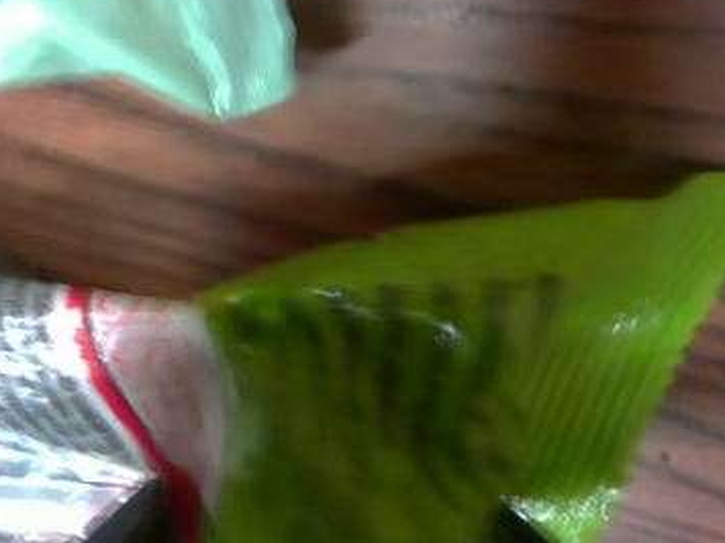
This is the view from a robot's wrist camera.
Question: What's the distance from my viewpoint to the spot at pixel <52, 170>? I need it in cm.
Answer: 10.0 cm

Question: What's the range from the camera to the spot at pixel <268, 143>? I need it in cm.
Answer: 8.9 cm

Question: the depth at the spot at pixel <393, 231>? I need it in cm.
Answer: 9.0 cm

Question: Quick sanity check: the spot at pixel <301, 37> more than 5 cm out from the camera?
Answer: Yes

Question: Guess how far the spot at pixel <288, 405> is from the lens. I need it in cm.
Answer: 8.3 cm

Question: If I'm looking through this camera, how far away is the spot at pixel <521, 356>? I need it in cm.
Answer: 8.1 cm

Question: What's the depth of the spot at pixel <668, 237> in this frame? I need it in cm.
Answer: 7.9 cm

